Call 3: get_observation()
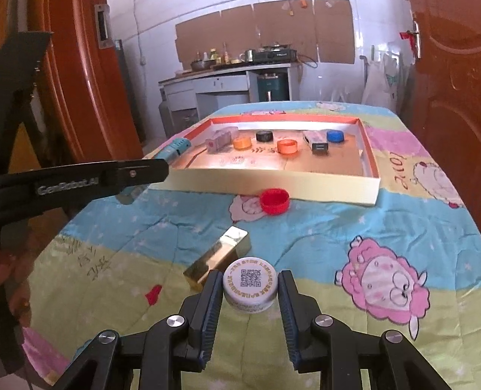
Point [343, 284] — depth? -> 14.7 cm.
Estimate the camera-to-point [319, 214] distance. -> 21.3 cm.
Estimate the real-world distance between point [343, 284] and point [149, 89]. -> 304.9 cm.
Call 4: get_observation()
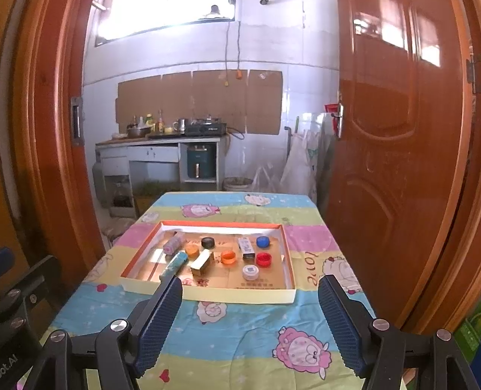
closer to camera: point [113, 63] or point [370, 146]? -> Point [370, 146].
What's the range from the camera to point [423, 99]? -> 44.1 cm.
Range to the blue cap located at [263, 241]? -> 49.5 cm.
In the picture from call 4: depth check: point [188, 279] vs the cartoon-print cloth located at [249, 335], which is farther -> Point [188, 279].
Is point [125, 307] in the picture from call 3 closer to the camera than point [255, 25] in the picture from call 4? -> Yes.
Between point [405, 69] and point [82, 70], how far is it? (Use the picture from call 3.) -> 177.5 cm.
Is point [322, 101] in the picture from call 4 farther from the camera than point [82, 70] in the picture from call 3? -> Yes.
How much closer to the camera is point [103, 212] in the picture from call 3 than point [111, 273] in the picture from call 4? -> 10.1 cm.
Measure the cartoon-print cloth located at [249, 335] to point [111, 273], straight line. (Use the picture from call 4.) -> 29.4 cm.
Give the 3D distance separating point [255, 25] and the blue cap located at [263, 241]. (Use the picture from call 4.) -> 231.4 cm.
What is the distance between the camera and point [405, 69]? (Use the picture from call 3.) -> 114.1 cm.
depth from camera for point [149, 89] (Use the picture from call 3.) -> 255.2 cm.
